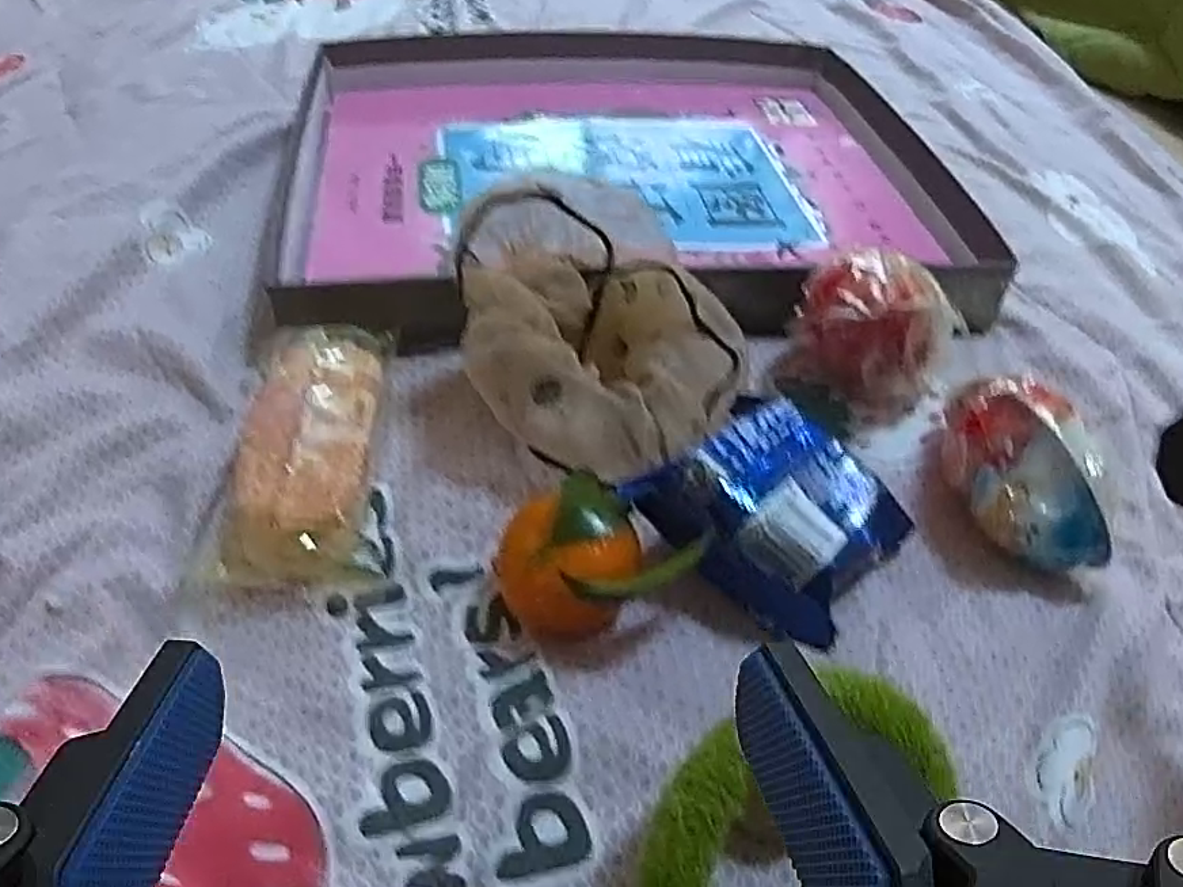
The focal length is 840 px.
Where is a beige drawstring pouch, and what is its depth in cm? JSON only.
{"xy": [597, 358], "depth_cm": 26.1}
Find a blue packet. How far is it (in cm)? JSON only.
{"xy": [773, 514], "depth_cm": 20.1}
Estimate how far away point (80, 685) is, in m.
0.20
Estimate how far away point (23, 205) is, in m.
0.36
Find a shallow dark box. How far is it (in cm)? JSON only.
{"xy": [950, 209], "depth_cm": 34.0}
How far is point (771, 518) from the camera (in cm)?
19.9
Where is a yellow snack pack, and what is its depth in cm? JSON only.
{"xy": [305, 460], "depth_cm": 23.6}
